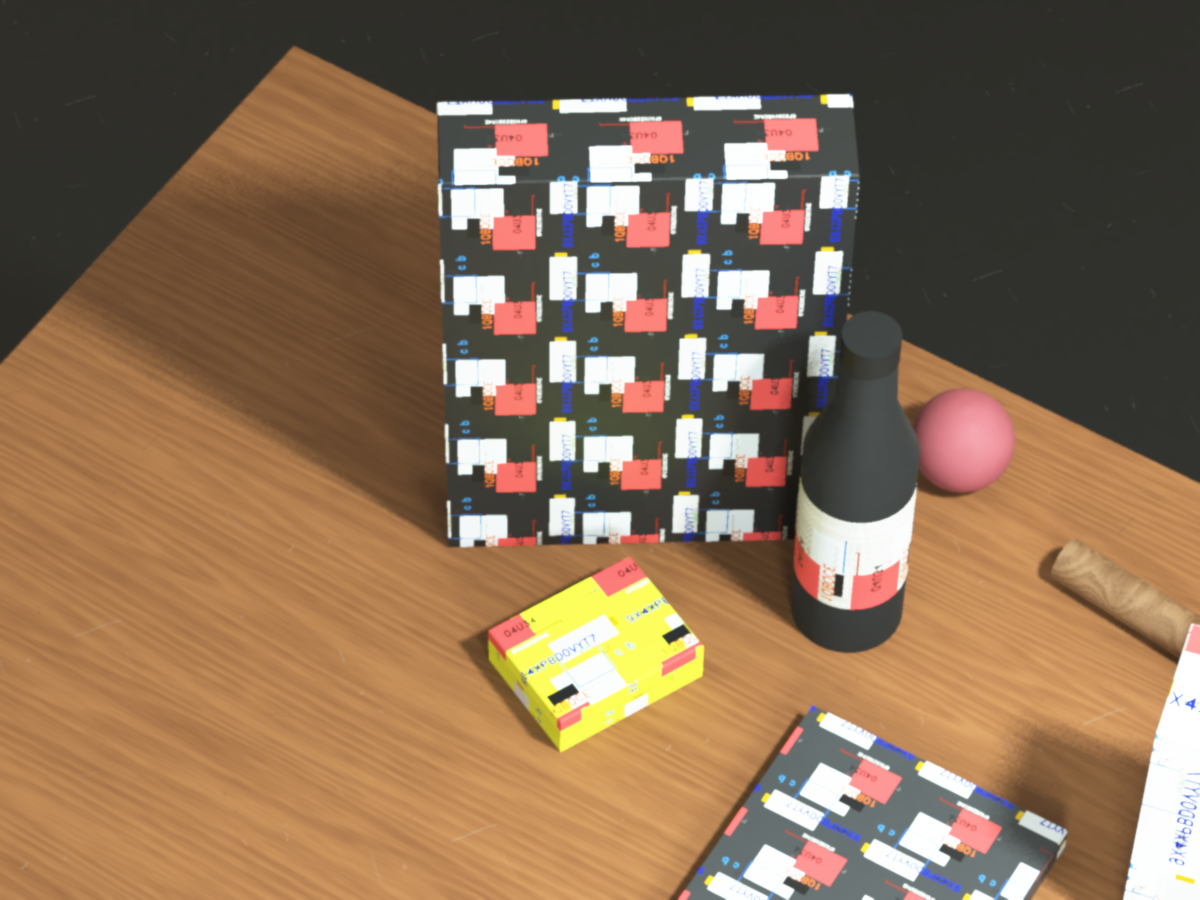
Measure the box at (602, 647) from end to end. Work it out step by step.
Real size ≈ 9.4 cm
Edge pixels: (517, 694), (673, 610)
Apparent size = √((673 − 517)² + (694 − 610)²) = 177 px
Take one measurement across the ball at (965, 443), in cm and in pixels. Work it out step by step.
Real size ≈ 5.6 cm
Edge pixels: (956, 388), (973, 490)
Apparent size = √((973 − 956)² + (490 − 388)²) = 103 px
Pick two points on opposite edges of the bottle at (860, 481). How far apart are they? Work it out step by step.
Real size ≈ 5.9 cm
Edge pixels: (800, 476), (915, 487)
Apparent size = √((915 − 800)² + (487 − 476)²) = 116 px
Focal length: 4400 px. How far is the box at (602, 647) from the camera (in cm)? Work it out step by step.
Distance from the camera = focal length × real size ÷ apparent size = 4400 × 9.4 ÷ 177 = 233.7 cm
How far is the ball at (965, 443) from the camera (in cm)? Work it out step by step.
Distance from the camera = focal length × real size ÷ apparent size = 4400 × 5.6 ÷ 103 = 239.2 cm
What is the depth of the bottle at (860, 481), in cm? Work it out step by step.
Distance from the camera = focal length × real size ÷ apparent size = 4400 × 5.9 ÷ 116 = 223.8 cm
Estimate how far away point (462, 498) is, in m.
2.34
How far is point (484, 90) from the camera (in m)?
3.49
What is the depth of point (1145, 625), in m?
2.33
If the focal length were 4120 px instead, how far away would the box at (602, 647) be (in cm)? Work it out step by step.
Distance from the camera = focal length × real size ÷ apparent size = 4120 × 9.4 ÷ 177 = 218.8 cm
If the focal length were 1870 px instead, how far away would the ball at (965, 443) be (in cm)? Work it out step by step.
Distance from the camera = focal length × real size ÷ apparent size = 1870 × 5.6 ÷ 103 = 101.7 cm
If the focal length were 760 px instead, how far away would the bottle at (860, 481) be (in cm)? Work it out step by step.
Distance from the camera = focal length × real size ÷ apparent size = 760 × 5.9 ÷ 116 = 38.7 cm
